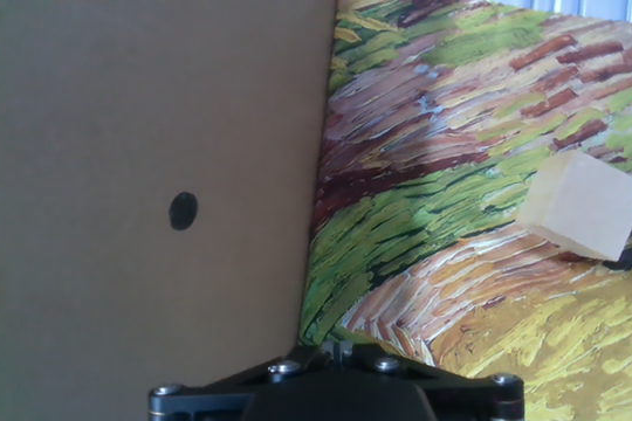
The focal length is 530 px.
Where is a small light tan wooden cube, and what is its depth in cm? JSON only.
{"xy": [581, 208], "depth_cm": 36.9}
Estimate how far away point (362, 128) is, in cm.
42.7
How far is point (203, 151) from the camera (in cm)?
30.5
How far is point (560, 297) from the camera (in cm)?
42.4
